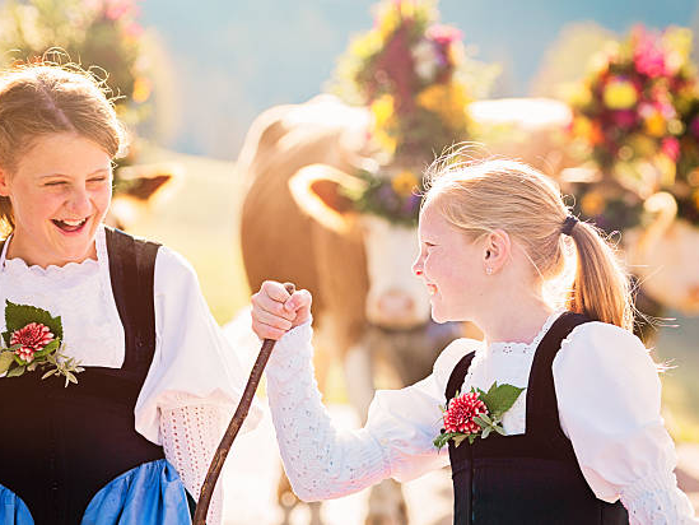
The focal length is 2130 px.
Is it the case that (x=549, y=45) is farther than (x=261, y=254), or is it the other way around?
(x=549, y=45)

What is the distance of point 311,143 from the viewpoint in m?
10.0

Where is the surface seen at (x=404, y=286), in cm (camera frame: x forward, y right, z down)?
(761, 20, 8)

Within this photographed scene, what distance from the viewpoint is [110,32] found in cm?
776

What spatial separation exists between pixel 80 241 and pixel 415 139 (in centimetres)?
450

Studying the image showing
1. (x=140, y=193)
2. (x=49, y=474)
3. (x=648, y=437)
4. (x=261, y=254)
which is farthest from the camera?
(x=261, y=254)

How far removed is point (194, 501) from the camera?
370 centimetres

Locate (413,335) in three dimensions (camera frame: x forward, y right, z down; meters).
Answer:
(7.99, 0.24, 0.27)

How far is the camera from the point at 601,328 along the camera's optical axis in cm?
312

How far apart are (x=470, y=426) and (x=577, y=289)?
11.6 inches

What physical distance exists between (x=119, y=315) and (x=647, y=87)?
5895 mm

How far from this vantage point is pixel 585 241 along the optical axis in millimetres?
3293

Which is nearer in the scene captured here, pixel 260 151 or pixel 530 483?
pixel 530 483

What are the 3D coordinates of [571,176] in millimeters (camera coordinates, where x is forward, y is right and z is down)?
(9156, 954, -370)

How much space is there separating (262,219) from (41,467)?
21.5 feet

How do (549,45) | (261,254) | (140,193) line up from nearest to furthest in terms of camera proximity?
(140,193) → (261,254) → (549,45)

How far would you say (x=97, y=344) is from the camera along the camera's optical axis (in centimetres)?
360

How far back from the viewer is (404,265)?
7718 mm

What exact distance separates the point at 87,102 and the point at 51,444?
1.92 feet

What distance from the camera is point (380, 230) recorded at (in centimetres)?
789

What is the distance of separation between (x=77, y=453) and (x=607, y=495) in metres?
1.00

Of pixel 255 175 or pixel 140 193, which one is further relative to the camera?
pixel 255 175

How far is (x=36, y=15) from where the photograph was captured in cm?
774
